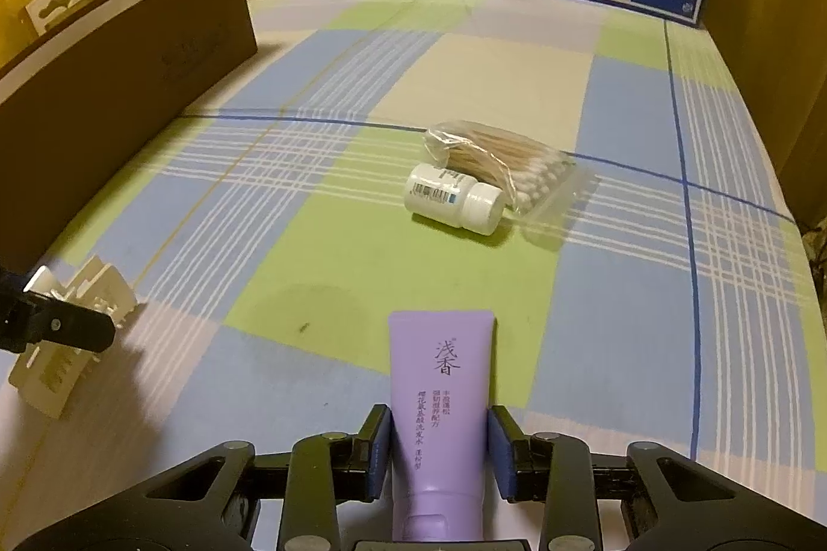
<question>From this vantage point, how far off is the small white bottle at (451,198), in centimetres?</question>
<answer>21.7 cm.</answer>
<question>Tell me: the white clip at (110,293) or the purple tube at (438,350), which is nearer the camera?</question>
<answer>The purple tube.</answer>
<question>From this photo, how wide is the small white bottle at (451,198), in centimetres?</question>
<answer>2.7 cm.</answer>
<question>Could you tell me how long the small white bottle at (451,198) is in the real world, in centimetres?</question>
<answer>5.1 cm.</answer>
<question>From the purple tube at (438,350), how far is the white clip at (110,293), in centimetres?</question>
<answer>17.7 cm.</answer>
